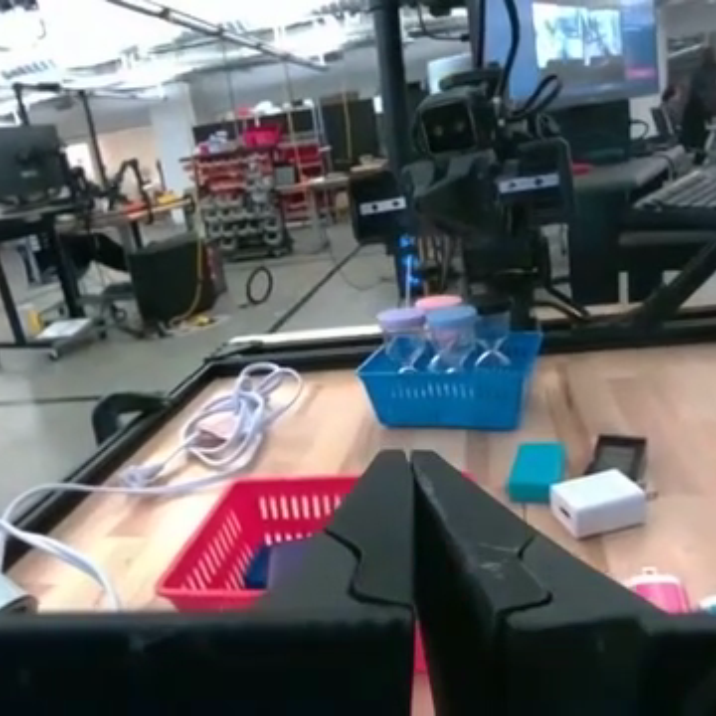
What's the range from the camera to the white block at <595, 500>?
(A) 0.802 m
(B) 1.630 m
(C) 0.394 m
C
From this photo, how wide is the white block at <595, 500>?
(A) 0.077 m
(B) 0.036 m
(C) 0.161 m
B
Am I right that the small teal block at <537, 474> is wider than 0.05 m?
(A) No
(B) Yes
A
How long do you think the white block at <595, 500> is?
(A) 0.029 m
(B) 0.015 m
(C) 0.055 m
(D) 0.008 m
C
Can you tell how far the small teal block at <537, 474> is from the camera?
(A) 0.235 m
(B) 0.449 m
B
